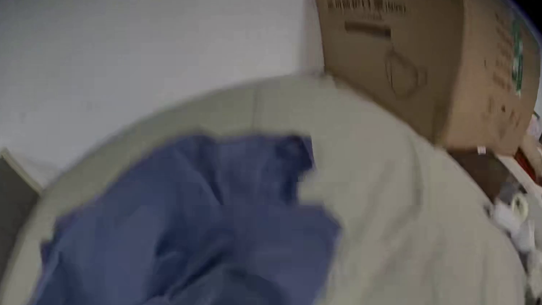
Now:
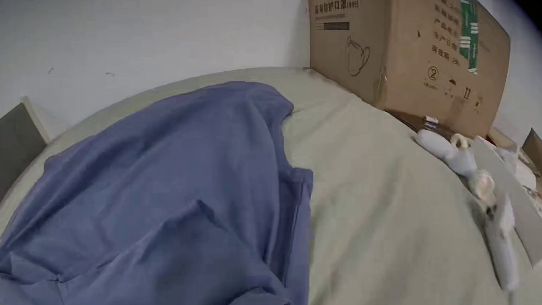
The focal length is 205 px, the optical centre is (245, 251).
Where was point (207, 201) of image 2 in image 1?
out of view
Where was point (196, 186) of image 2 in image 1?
out of view
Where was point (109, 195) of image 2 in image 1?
out of view
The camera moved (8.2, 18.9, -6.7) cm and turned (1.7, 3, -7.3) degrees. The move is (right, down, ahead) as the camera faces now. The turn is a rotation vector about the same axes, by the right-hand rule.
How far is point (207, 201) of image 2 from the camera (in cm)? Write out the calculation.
In image 1: out of view, so can't triangulate
Depth by eye ~ 18.1 cm
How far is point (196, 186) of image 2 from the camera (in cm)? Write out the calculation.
In image 1: out of view, so can't triangulate
Depth by eye ~ 19.1 cm
